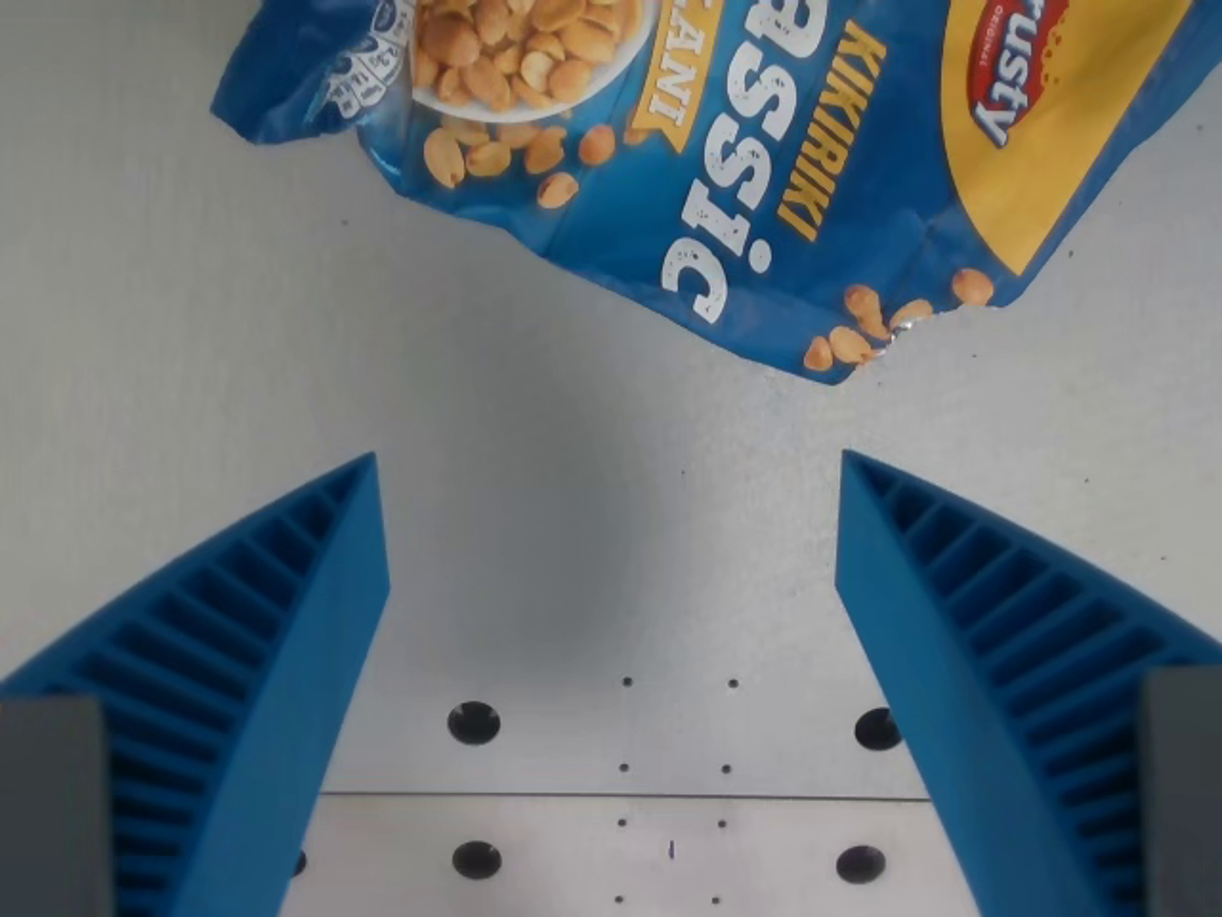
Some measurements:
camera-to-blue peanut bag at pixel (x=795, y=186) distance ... 29.9 centimetres
